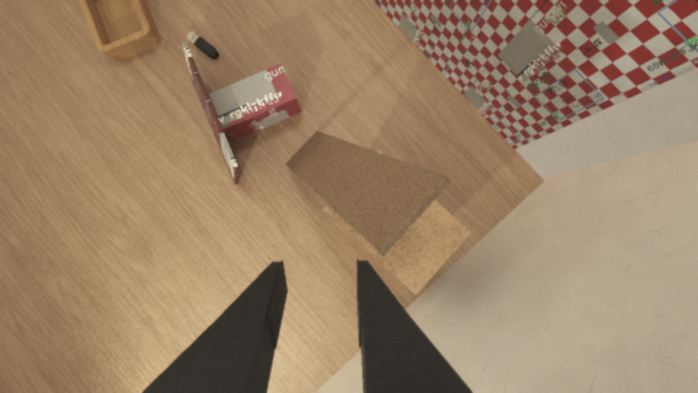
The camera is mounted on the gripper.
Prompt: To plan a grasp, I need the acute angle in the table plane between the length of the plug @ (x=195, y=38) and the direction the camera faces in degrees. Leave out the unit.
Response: 48

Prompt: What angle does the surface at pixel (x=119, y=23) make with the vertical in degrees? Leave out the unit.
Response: 90

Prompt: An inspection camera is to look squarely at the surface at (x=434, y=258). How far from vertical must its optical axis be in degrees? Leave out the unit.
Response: 0

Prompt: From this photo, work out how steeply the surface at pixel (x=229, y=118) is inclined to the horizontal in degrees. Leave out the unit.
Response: 0

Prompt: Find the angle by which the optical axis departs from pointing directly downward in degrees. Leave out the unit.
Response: 5

